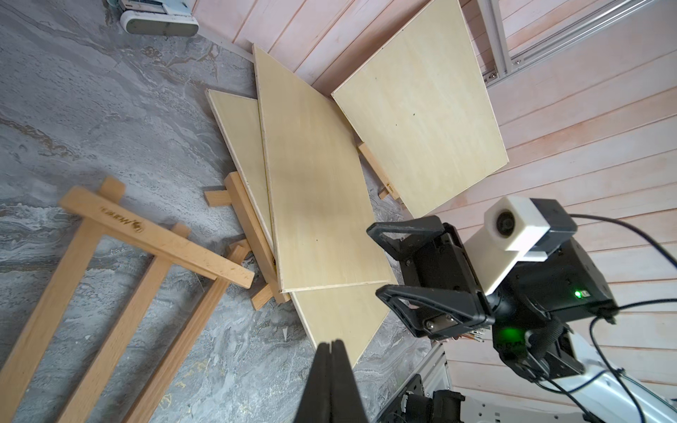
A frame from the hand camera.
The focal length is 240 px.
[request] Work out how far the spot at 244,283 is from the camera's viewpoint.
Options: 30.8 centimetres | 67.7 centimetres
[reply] 30.8 centimetres
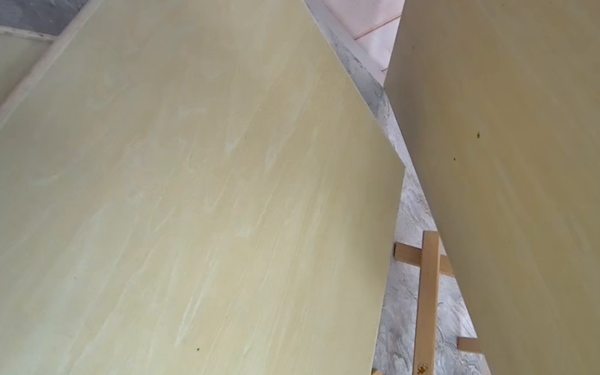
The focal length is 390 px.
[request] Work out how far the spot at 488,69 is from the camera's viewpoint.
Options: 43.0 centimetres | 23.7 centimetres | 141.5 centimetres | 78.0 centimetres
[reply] 23.7 centimetres
